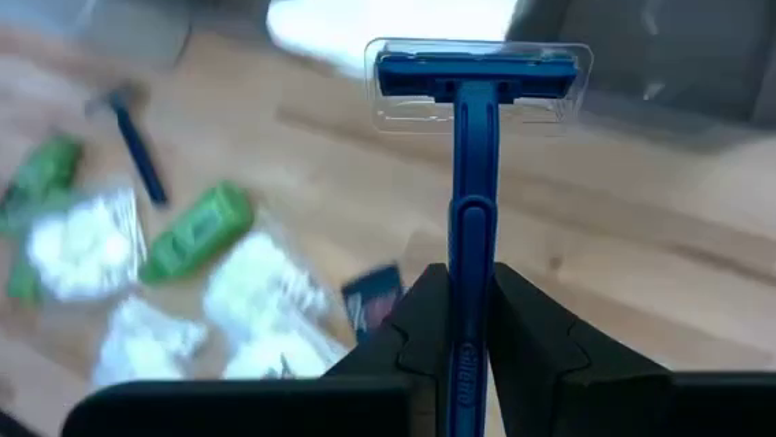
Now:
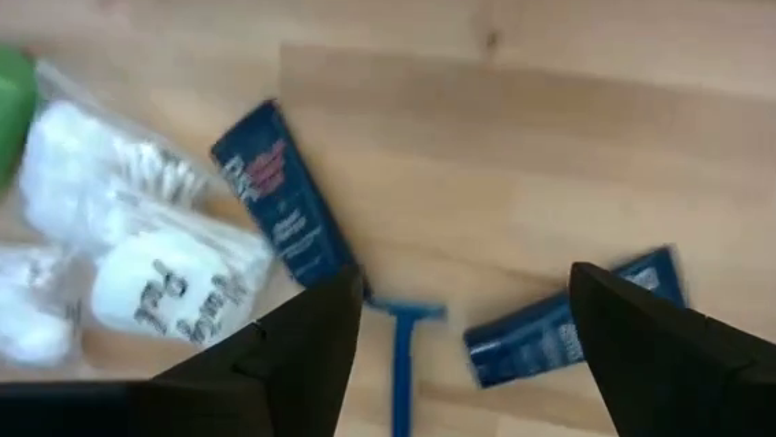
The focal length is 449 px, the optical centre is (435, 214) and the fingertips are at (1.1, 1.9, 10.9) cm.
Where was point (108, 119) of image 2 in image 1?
[286, 251]
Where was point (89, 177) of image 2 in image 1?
[263, 287]
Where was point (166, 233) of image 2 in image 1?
[294, 337]
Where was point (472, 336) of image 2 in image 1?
out of view
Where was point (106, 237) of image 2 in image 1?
[253, 329]
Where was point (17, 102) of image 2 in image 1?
[232, 225]
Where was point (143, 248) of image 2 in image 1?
[275, 344]
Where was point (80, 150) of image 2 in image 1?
[263, 266]
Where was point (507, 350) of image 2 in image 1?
out of view
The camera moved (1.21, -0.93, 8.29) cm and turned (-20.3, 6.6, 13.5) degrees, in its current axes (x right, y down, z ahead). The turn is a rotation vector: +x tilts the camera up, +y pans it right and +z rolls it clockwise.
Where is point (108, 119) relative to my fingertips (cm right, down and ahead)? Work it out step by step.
Same point in image 1: (286, 251)
Lens distortion: small
Corrected for the turn = (286, 251) rotated by (20.3, -6.6, -13.5) degrees = (217, 132)
Shift in x = 217 - 108 = 109 px
Pixels from centre = 217 - 435 = -218 px
Depth = (focal length × move right - pixels from centre × move ahead) / shift = (449 × 1.21 - (-218) × 8.29) / 109 = (543.29 - (-1807.22)) / 109 = 2350.51 / 109 = 21.6 cm
Right of the camera ≈ -15.9 cm
Down from the camera ≈ -4.6 cm
From the fingertips = (right, down, depth) - fingertips = (-15.9, -4.6, 21.6) - (1.1, 1.9, 10.9) = (-17.0, -6.5, 10.7) cm
Is that point where the fingertips would close? no
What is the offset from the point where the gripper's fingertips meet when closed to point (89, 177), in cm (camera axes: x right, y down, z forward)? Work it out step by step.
Same point in image 1: (263, 287)
Lens distortion: small
Corrected for the turn = (263, 287) rotated by (20.3, -6.6, -13.5) degrees = (207, 174)
Shift in x = 207 - 89 = 118 px
Pixels from centre = 207 - 435 = -228 px
Depth = (focal length × move right - pixels from centre × move ahead) / shift = (449 × 1.21 - (-228) × 8.29) / 118 = (543.29 - (-1890.12)) / 118 = 2433.41 / 118 = 20.6 cm
Right of the camera ≈ -16.1 cm
Down from the camera ≈ -1.7 cm
From the fingertips = (right, down, depth) - fingertips = (-16.1, -1.7, 20.6) - (1.1, 1.9, 10.9) = (-17.2, -3.6, 9.7) cm
Is that point where the fingertips would close? no
